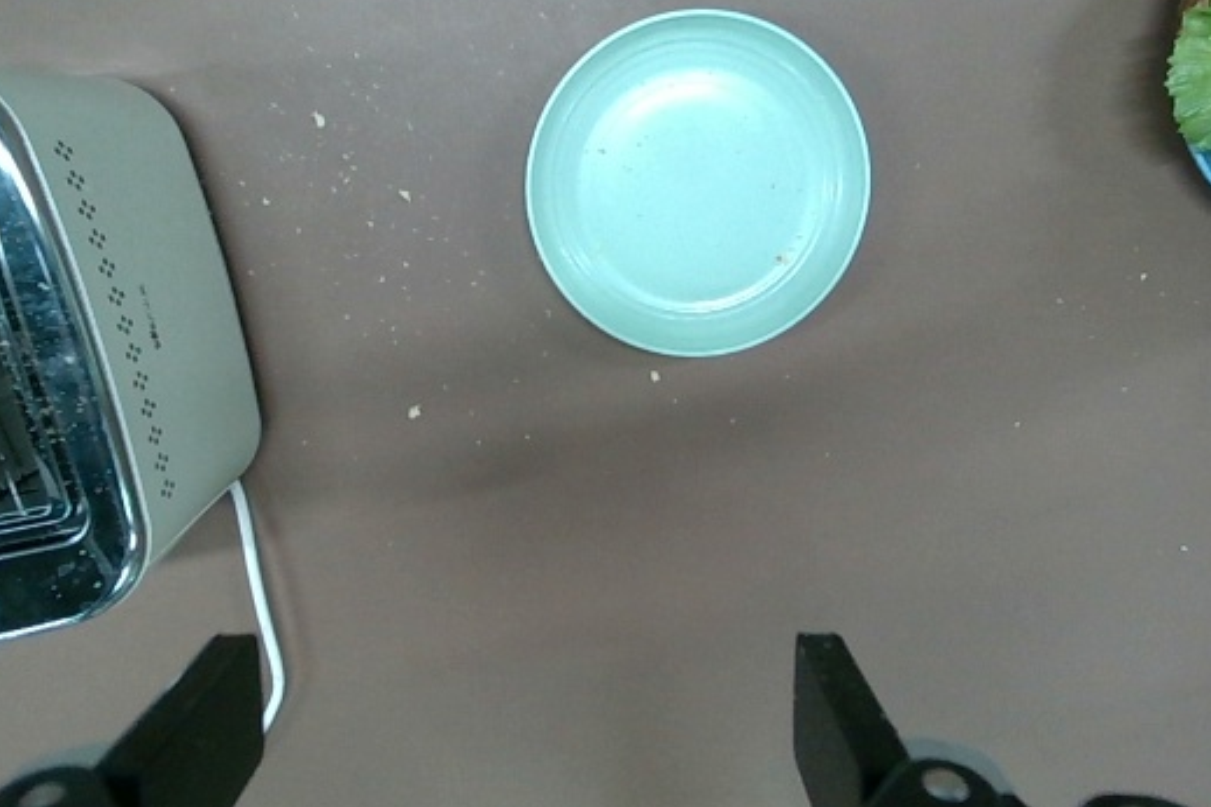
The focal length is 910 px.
Query: On the image's horizontal axis, does the toaster near (x=29, y=260) fall left or right of the blue plate near (x=698, y=190)?
Result: Left
Query: Answer farther or closer: relative to the camera, which way must the toaster near (x=29, y=260) move to reach the blue plate near (x=698, y=190)?
Result: Farther
Query: Is the blue plate near (x=698, y=190) more than 40 centimeters wide from edge to edge?
Result: No
